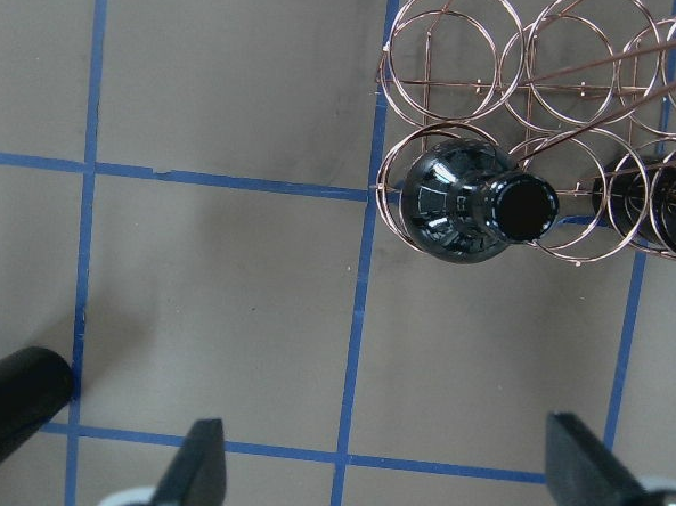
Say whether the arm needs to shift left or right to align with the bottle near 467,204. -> Pretty sure it's right.
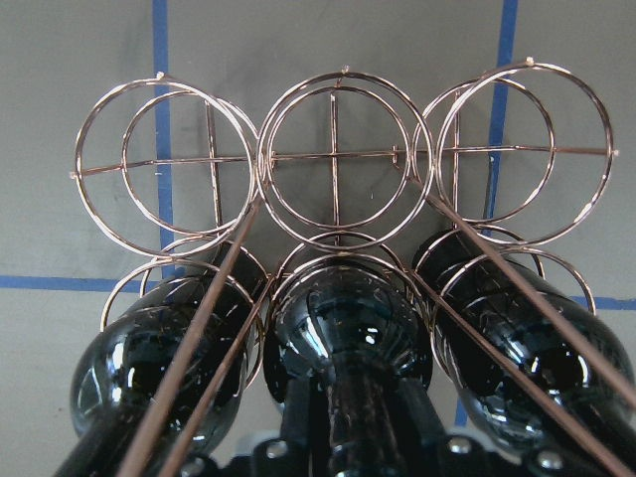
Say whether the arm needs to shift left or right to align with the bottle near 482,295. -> Pretty sure it's right.
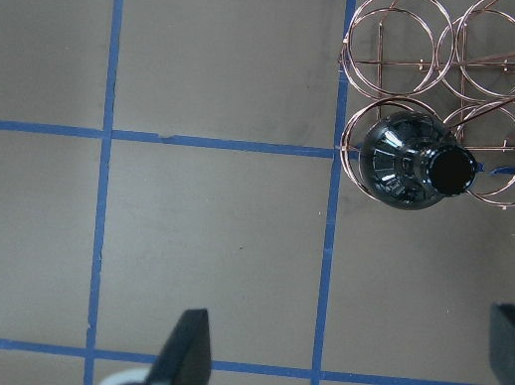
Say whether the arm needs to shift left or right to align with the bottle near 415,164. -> Pretty sure it's right.
